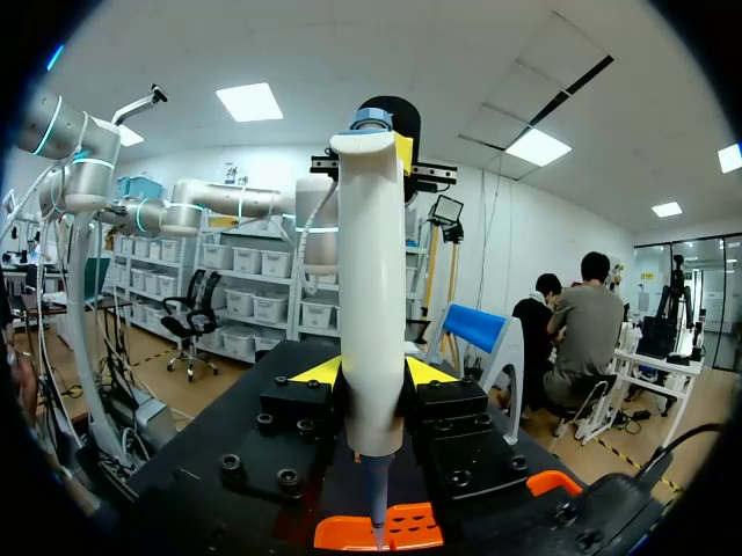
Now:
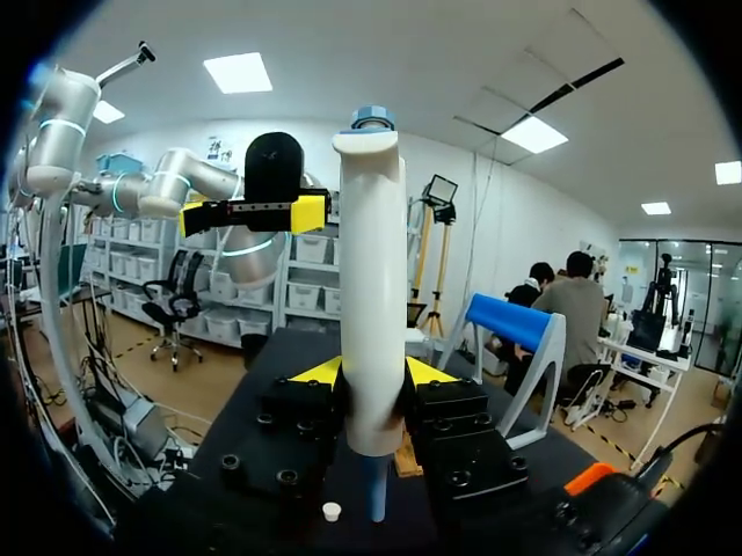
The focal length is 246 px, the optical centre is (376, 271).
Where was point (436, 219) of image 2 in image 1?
[445, 238]
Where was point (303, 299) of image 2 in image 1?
[315, 318]
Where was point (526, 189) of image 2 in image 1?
[536, 203]
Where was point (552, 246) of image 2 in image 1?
[564, 258]
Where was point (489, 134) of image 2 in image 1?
[494, 151]
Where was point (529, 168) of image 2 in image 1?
[536, 181]
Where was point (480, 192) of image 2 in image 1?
[489, 210]
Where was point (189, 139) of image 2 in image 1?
[206, 164]
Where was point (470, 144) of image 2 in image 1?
[476, 162]
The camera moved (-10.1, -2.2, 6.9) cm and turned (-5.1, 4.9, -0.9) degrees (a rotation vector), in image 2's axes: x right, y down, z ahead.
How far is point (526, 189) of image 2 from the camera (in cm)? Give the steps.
Same point in image 1: (536, 203)
Lens distortion: too large to triangulate
Depth ≈ 295.5 cm
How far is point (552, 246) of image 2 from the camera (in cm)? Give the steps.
Same point in image 1: (564, 258)
Lens distortion: too large to triangulate
Depth ≈ 308.7 cm
